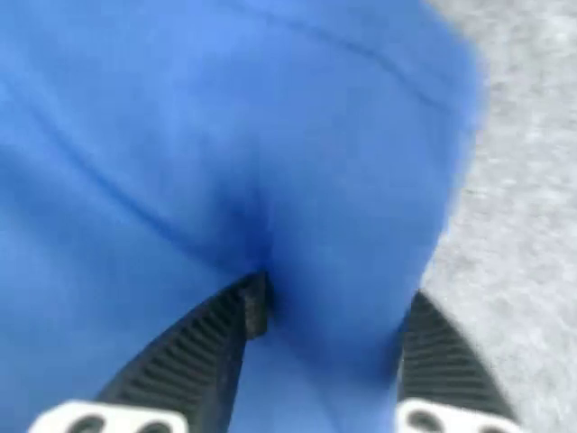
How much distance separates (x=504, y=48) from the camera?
187 mm

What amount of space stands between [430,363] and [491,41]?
15.6 cm

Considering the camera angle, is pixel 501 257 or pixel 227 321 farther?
pixel 501 257

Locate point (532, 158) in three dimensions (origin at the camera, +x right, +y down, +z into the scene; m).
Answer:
(0.116, -0.029, 0.202)

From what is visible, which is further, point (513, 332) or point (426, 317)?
point (513, 332)

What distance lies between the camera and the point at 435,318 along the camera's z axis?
0.108 m

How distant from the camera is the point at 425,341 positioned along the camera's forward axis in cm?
10.0

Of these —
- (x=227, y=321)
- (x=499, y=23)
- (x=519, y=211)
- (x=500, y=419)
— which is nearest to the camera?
(x=500, y=419)

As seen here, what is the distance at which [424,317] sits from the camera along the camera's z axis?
0.358 feet

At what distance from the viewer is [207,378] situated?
3.48 inches

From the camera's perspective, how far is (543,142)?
7.93 inches

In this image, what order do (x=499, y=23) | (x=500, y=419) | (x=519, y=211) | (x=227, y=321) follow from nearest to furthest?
(x=500, y=419), (x=227, y=321), (x=499, y=23), (x=519, y=211)

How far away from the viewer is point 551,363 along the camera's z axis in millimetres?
227

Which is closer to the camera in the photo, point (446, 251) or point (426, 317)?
point (426, 317)

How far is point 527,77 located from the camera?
19.3cm

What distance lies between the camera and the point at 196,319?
0.105m

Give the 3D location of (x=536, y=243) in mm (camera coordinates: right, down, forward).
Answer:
(124, 13, 212)

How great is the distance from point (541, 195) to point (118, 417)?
21.0cm

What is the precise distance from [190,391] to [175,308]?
0.066 metres

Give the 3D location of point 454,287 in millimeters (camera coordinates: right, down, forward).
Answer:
(81, 36, 208)

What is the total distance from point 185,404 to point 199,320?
0.085 feet

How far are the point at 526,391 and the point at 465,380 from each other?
0.176 metres

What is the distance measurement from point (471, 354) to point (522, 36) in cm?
16.1
